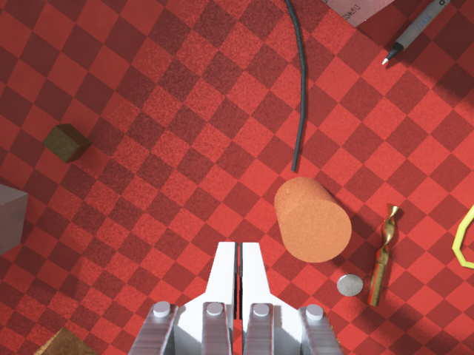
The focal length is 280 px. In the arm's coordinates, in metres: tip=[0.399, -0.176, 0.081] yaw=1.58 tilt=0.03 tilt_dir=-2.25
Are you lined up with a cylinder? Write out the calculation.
Cylinder: pixel (311, 220)
Spot straight below the gripper: (242, 195)
Offset right in the picture ≈ 0.041 m
Offset up in the picture ≈ 0.003 m
Picture right, in the arm's axes = (cos(yaw), sin(yaw)) = (cos(1.58), sin(1.58)) = (-0.009, 1.000)
Picture up, in the arm's axes = (-sin(yaw), cos(yaw)) = (-1.000, -0.009)
Move = offset right * picture right + offset up * picture up = 0.041 * (-0.009, 1.000) + 0.003 * (-1.000, -0.009) = (-0.003, 0.041) m
New position = tip + move = (0.399, -0.176) + (-0.003, 0.041) = (0.396, -0.135) m
Length of the move = sqrt((-0.003)^2 + 0.041^2) = 0.041 m
Lined up (within 0.02 m)? 0.041 >= 0.02, so no
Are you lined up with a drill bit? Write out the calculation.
Drill bit: pixel (381, 257)
Spot straight below the gripper: (242, 195)
Offset right in the picture ≈ 0.109 m
Offset up in the picture ≈ -0.046 m
Picture right, in the arm's axes = (cos(yaw), sin(yaw)) = (cos(1.58), sin(1.58)) = (-0.009, 1.000)
Picture up, in the arm's axes = (-sin(yaw), cos(yaw)) = (-1.000, -0.009)
Move = offset right * picture right + offset up * picture up = 0.109 * (-0.009, 1.000) + (-0.046) * (-1.000, -0.009) = (0.045, 0.109) m
New position = tip + move = (0.399, -0.176) + (0.045, 0.109) = (0.444, -0.067) m
Length of the move = sqrt(0.045^2 + 0.109^2) = 0.118 m
Lined up (within 0.02 m)? 0.118 >= 0.02, so no
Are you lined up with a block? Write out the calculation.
Block: pixel (67, 143)
Spot straight below the gripper: (242, 195)
Offset right in the picture ≈ -0.121 m
Offset up in the picture ≈ 0.041 m
Picture right, in the arm's axes = (cos(yaw), sin(yaw)) = (cos(1.58), sin(1.58)) = (-0.009, 1.000)
Picture up, in the arm's axes = (-sin(yaw), cos(yaw)) = (-1.000, -0.009)
Move = offset right * picture right + offset up * picture up = -0.121 * (-0.009, 1.000) + 0.041 * (-1.000, -0.009) = (-0.040, -0.121) m
New position = tip + move = (0.399, -0.176) + (-0.040, -0.121) = (0.359, -0.297) m
Length of the move = sqrt((-0.040)^2 + (-0.121)^2) = 0.127 m
Lined up (within 0.02 m)? 0.127 >= 0.02, so no
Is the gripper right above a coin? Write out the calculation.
Coin: pixel (349, 285)
Spot straight below the gripper: (242, 195)
Offset right in the picture ≈ 0.089 m
Offset up in the picture ≈ -0.075 m
Picture right, in the arm's axes = (cos(yaw), sin(yaw)) = (cos(1.58), sin(1.58)) = (-0.009, 1.000)
Picture up, in the arm's axes = (-sin(yaw), cos(yaw)) = (-1.000, -0.009)
Move = offset right * picture right + offset up * picture up = 0.089 * (-0.009, 1.000) + (-0.075) * (-1.000, -0.009) = (0.074, 0.090) m
New position = tip + move = (0.399, -0.176) + (0.074, 0.090) = (0.473, -0.086) m
Length of the move = sqrt(0.074^2 + 0.090^2) = 0.117 m
Lined up (within 0.02 m)? 0.117 >= 0.02, so no
